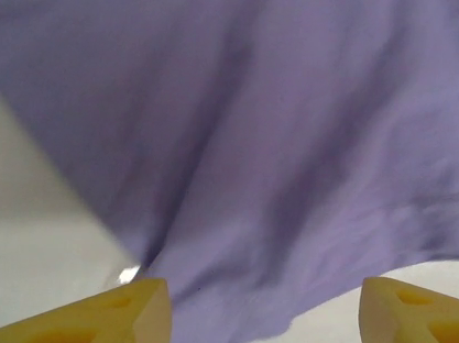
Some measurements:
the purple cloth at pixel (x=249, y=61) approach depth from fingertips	8.1 cm
